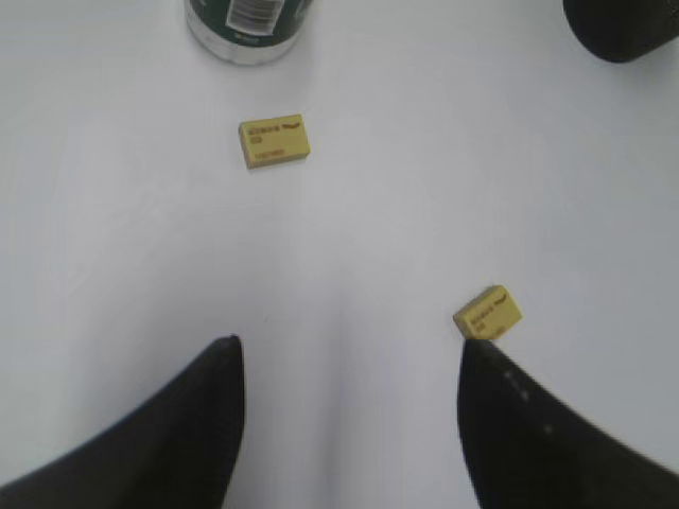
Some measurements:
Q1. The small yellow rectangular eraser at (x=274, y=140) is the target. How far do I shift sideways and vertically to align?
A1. left by 3.5 centimetres / up by 2.6 centimetres

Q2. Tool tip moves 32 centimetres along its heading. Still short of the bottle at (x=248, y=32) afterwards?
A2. no

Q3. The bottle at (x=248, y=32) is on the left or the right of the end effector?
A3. left

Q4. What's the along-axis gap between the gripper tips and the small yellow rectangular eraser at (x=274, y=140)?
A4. approximately 15.1 centimetres

